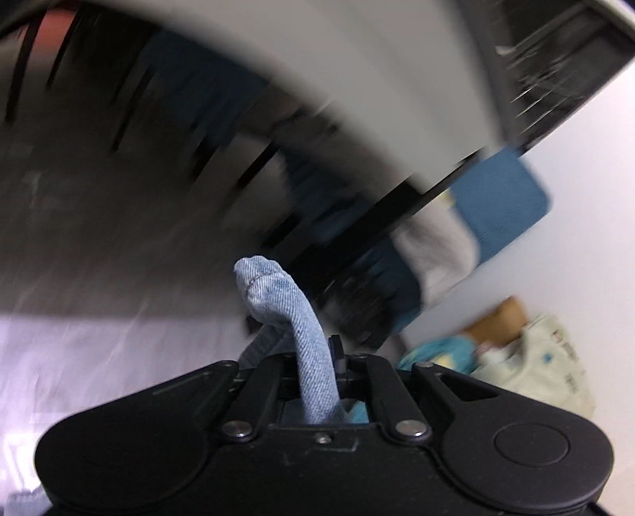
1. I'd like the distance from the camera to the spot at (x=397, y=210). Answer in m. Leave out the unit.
0.482
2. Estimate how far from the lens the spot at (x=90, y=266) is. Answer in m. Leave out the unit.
0.483
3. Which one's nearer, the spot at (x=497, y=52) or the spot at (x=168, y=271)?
spot at (x=497, y=52)
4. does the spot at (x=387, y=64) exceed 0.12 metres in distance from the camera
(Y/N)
Y
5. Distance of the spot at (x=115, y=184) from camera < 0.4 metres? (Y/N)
N
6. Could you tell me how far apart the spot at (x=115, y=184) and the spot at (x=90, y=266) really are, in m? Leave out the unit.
0.274
